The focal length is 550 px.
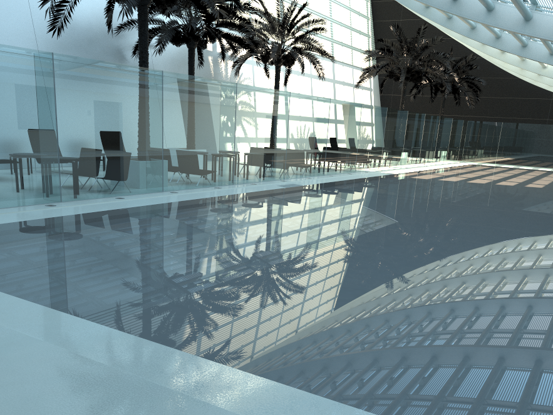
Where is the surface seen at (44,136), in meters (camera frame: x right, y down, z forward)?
(-4.20, -1.26, 10.16)

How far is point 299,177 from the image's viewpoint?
1863cm

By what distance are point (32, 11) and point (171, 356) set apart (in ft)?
54.5

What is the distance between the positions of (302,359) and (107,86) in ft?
29.0

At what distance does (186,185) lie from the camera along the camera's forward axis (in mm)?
13694

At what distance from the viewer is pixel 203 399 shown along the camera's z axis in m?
3.27

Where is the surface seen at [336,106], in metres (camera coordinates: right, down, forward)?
(2.14, -3.55, 20.38)

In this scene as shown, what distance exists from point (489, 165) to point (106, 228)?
3214 cm

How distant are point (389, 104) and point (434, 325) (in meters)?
38.5

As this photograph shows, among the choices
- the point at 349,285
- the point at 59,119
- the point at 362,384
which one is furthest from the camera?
the point at 59,119

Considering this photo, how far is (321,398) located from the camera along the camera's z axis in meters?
3.42

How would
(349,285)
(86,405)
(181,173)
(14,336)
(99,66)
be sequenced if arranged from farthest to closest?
(181,173), (99,66), (349,285), (14,336), (86,405)

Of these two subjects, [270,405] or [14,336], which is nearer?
[270,405]

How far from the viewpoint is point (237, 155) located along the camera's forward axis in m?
15.4

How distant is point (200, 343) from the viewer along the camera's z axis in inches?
166

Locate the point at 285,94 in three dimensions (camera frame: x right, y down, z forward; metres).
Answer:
(0.28, -3.35, 17.25)

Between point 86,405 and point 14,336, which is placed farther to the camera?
point 14,336

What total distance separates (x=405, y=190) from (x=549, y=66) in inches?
488

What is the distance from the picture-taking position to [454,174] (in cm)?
2588

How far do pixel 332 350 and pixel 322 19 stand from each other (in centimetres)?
2233

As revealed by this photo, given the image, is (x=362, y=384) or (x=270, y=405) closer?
(x=270, y=405)

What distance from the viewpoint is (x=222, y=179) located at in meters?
15.0

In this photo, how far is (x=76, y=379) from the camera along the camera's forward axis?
340cm
